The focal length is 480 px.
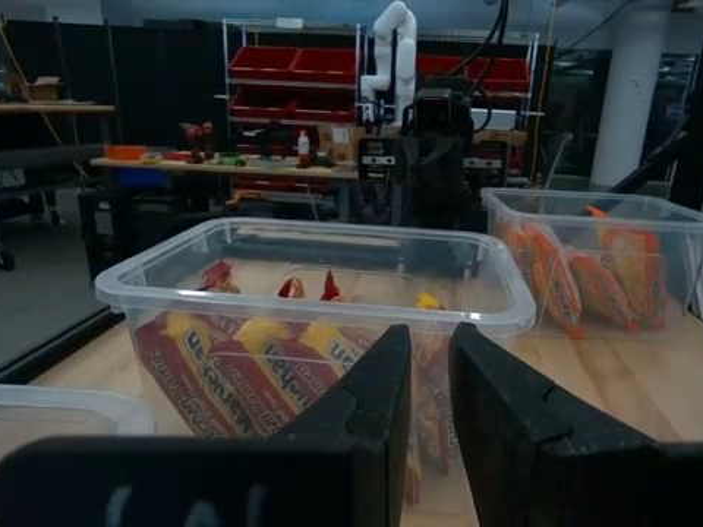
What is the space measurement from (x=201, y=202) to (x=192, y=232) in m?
3.060

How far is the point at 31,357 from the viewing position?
47.2cm

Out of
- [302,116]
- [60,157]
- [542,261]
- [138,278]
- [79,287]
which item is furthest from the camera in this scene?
[302,116]

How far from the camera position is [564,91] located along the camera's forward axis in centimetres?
507.8

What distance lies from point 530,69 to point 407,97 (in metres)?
2.676

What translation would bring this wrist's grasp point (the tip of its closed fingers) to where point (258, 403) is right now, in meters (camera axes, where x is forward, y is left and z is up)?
(0.183, 0.075, -0.064)

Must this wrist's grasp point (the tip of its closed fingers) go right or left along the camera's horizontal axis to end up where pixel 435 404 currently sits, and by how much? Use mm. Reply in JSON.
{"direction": "right", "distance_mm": 30}

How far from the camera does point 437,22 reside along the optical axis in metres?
4.875

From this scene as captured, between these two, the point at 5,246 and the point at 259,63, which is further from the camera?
the point at 259,63

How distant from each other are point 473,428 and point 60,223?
518.3 centimetres

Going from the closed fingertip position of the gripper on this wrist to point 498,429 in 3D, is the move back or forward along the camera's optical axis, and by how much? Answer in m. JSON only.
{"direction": "back", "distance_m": 0.038}

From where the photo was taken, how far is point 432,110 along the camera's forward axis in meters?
0.572

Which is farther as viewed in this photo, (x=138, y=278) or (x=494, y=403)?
(x=138, y=278)

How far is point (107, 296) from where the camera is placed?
26.9cm

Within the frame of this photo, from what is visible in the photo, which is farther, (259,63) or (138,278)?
(259,63)

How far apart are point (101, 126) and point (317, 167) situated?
7.839 feet

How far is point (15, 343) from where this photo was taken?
2.424 metres

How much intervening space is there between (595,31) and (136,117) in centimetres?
488.5

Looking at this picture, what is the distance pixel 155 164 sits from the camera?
317.8 centimetres

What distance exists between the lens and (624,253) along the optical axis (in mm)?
521

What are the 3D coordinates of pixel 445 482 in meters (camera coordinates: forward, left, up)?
(0.314, -0.064, -0.148)

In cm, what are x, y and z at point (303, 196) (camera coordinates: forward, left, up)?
(326.9, 31.4, 45.2)

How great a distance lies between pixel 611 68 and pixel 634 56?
9.93 inches

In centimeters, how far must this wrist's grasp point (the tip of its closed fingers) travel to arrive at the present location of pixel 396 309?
14.6

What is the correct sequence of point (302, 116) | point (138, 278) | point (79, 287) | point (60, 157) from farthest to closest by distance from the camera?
point (302, 116)
point (60, 157)
point (79, 287)
point (138, 278)

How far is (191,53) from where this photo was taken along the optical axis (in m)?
4.864

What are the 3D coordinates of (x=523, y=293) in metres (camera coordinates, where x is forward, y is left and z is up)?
(0.278, -0.104, -0.018)
